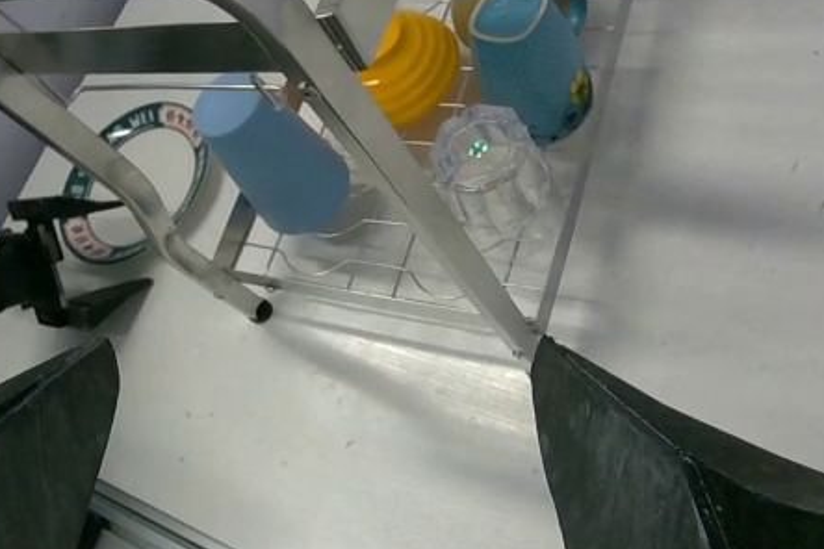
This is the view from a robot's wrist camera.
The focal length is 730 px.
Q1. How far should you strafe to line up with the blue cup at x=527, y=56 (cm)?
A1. 12.3 to the right

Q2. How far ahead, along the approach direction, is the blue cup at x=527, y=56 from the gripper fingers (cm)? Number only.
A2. 33.7

